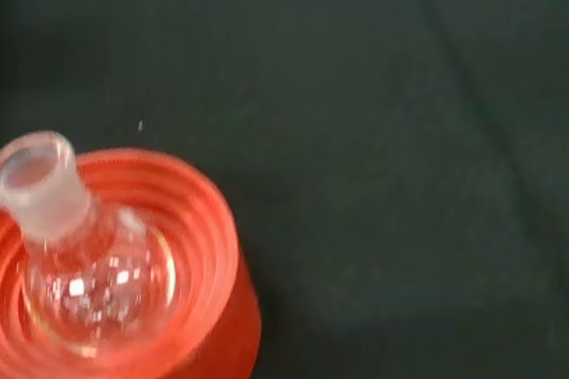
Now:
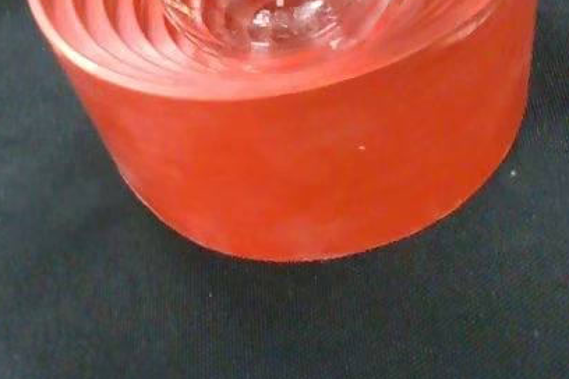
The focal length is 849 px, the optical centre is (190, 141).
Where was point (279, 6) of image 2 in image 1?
[105, 314]
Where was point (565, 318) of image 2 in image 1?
out of view
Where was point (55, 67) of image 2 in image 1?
out of view
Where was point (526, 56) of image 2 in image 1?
[246, 335]
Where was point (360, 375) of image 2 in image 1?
out of view
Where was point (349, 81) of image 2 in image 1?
out of view
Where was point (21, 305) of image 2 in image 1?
out of view
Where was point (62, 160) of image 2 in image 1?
out of view
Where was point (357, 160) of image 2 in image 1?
out of view
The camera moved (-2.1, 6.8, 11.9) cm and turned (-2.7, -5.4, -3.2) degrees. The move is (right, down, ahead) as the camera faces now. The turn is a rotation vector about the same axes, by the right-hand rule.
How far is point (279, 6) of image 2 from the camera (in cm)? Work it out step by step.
Match in image 1: (105, 314)
Lens distortion: small
Corrected for the turn = (105, 314) rotated by (2.7, 5.4, 3.2) degrees = (177, 269)
Shift in y = 269 - 6 = 263 px
Pixels from centre = 269 - 141 = 128 px
Depth = (focal length · move down - pixels from centre · move ahead) / shift = (849 · 6.8 - 128 · 11.9) / 263 = (5773.2 - 1523.2) / 263 = 4250 / 263 = 16.2 cm
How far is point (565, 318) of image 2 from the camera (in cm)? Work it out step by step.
Match in image 1: out of view, so can't triangulate
Estimated depth ≈ 14.7 cm
